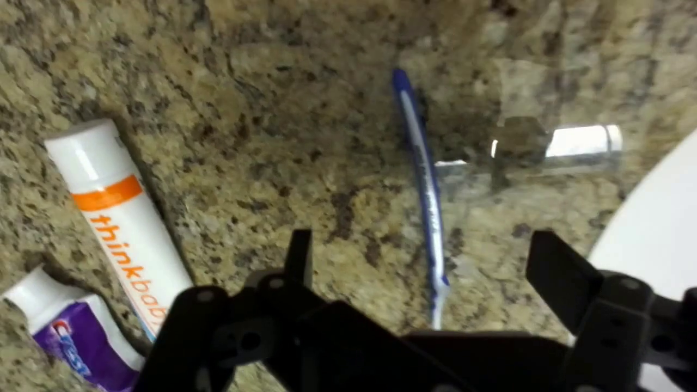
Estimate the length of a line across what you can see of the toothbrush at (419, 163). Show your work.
True size: about 12.8 cm
Edges: (405, 71), (443, 307)
Apparent size = sqrt((443 - 405)^2 + (307 - 71)^2) = 239 px
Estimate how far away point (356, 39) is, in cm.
18.5
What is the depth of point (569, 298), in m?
0.132
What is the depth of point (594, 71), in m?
0.173
